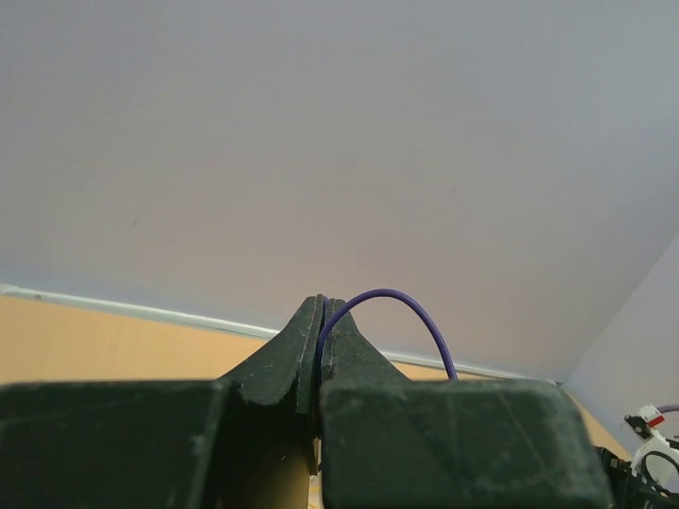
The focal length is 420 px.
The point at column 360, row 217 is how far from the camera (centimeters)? Somewhere near 63.9cm.
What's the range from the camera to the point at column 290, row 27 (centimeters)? Looks like 49.1cm.
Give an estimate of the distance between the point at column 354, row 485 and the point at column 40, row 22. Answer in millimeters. Approximately 577mm.
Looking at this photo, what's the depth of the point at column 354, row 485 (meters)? It's 0.029m away.
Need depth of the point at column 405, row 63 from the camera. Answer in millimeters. Roughly 546mm from the viewpoint.
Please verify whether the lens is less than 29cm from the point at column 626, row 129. No
